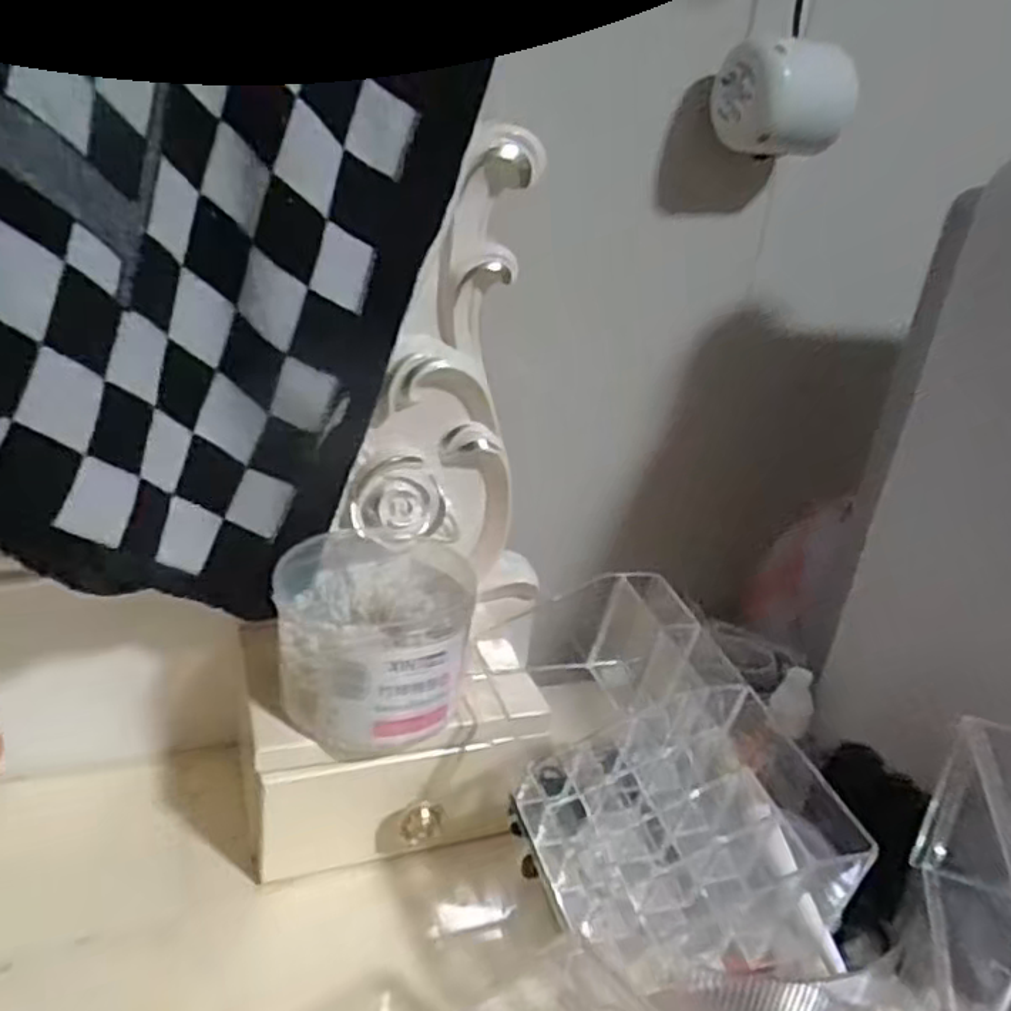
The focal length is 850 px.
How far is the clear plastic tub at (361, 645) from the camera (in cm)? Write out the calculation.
Opposite edges: (352, 531), (352, 760)
True size ≈ 14.0 cm
Size in pixels = 760 − 531 = 229 px
Distance from the camera = focal length × true size ÷ size in pixels = 850 × 14.0 ÷ 229 = 52.0 cm
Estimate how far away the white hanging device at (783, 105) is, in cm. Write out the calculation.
Opposite edges: (709, 96), (859, 96)
True size ≈ 10.0 cm
Size in pixels = 859 − 709 = 150 px
Distance from the camera = focal length × true size ÷ size in pixels = 850 × 10.0 ÷ 150 = 56.7 cm
